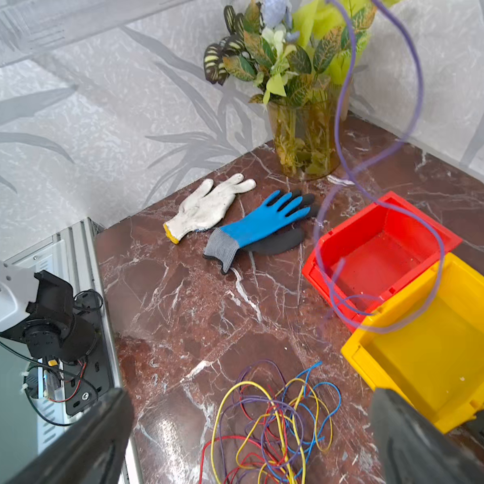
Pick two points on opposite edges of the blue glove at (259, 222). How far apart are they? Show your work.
Physical span ≈ 20.8 cm
Endpoints: (211, 258), (296, 196)
Span in the image = √((296 − 211)² + (258 − 196)²) = 105 px
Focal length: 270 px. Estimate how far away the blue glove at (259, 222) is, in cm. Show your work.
Distance from the camera = focal length × physical span ÷ span in the image = 270 × 20.8 ÷ 105 = 53.5 cm
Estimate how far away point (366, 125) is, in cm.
66.7
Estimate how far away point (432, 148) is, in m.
0.592
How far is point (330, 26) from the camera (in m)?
0.466
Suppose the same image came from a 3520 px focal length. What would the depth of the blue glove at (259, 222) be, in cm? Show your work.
Distance from the camera = focal length × physical span ÷ span in the image = 3520 × 20.8 ÷ 105 = 697.3 cm
